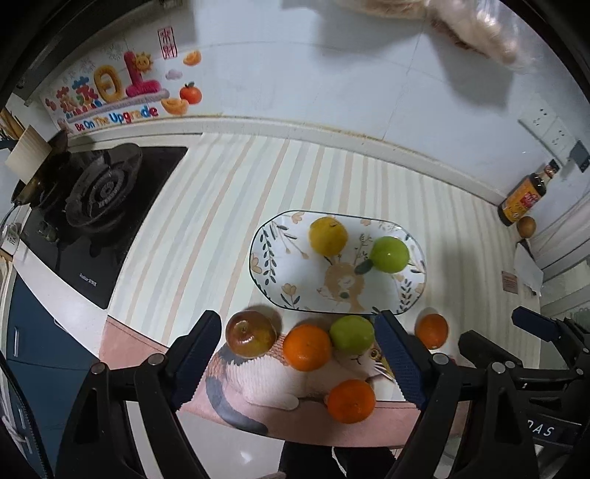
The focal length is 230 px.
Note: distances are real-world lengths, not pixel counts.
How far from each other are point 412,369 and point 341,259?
284 mm

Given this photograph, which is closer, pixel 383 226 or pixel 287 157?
pixel 383 226

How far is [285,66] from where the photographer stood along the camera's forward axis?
0.316m

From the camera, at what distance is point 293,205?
0.397 meters

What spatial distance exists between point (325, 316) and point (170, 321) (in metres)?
0.239

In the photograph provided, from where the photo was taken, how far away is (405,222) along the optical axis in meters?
0.395

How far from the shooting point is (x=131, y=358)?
0.267 m

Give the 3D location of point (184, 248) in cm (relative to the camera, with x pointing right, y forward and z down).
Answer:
(-19.0, 35.4, -0.3)

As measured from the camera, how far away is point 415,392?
0.063 m

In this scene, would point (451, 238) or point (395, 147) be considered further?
point (395, 147)

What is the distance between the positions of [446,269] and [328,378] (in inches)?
11.30

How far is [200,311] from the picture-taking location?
31.2cm

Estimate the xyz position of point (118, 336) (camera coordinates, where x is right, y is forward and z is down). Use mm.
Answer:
(-305, 279, 149)

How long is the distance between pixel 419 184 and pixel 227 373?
0.522 metres

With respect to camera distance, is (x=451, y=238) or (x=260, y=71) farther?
(x=451, y=238)

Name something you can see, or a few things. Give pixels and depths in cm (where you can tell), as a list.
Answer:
- dark sauce bottle (524, 199)
- striped desk (205, 221): 37.6 cm
- reddish-brown apple (251, 333): 25.2 cm
- gas stove (99, 199)
- yellow fruit (327, 235): 30.7 cm
- oval patterned plate (266, 265): 33.5 cm

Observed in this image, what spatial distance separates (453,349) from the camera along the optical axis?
0.296 metres

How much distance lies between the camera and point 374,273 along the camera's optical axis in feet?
1.121
